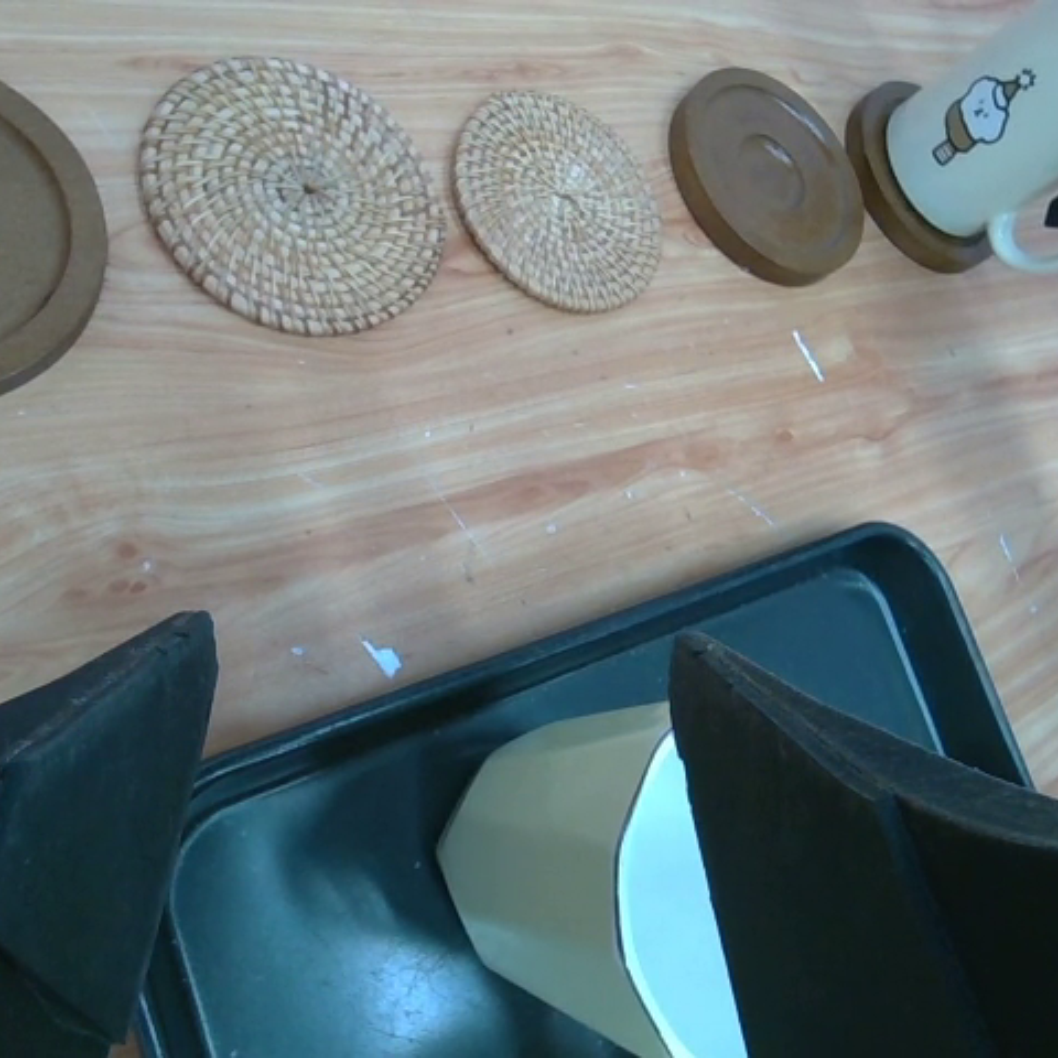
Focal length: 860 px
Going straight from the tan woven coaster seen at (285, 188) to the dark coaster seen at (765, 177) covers 23.6 centimeters.
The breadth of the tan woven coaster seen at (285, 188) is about 10.6 centimeters.
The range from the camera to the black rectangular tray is 24.3 centimeters.
